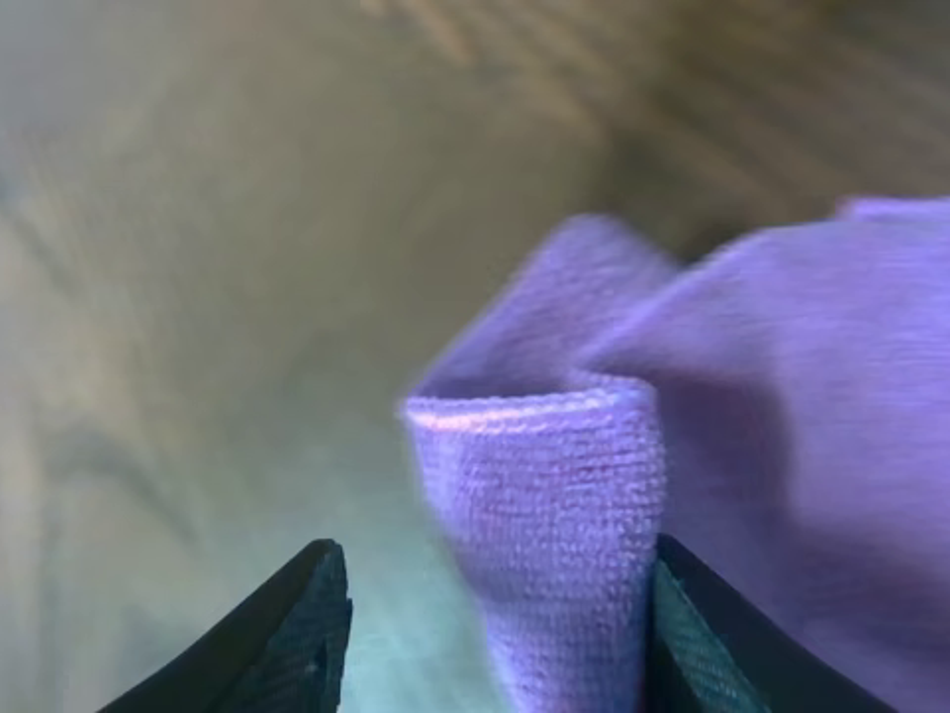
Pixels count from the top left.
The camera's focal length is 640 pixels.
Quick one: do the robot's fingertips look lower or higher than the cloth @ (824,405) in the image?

lower

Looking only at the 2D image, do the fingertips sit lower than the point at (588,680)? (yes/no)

no

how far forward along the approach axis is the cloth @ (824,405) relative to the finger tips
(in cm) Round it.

about 5 centimeters

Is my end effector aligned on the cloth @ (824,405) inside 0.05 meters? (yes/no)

no

